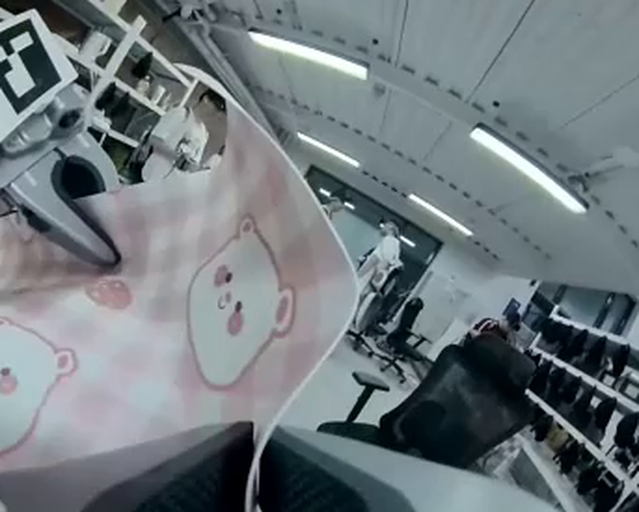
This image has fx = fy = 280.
Who's closer to the camera, the spot at x=116, y=107 or the spot at x=282, y=73?
[A] the spot at x=116, y=107
[B] the spot at x=282, y=73
[A] the spot at x=116, y=107
Who's closer to the camera, the spot at x=407, y=417 or the spot at x=190, y=53?
[A] the spot at x=190, y=53
[B] the spot at x=407, y=417
[B] the spot at x=407, y=417
Who's closer to the camera, the spot at x=405, y=97 or the spot at x=475, y=272?
[A] the spot at x=405, y=97
[B] the spot at x=475, y=272
[A] the spot at x=405, y=97
Estimate the distance from the camera to the spot at x=135, y=133.
[A] 277 cm
[B] 130 cm
[A] 277 cm
Roughly how far is the spot at x=190, y=53 from the spot at x=475, y=272 in the actual scene?
[A] 1351 cm
[B] 629 cm
[B] 629 cm
What is the Euclidean distance between the spot at x=405, y=97 and the spot at x=135, y=133?
[A] 548 cm
[B] 314 cm
[C] 180 cm
[D] 103 cm
[B] 314 cm
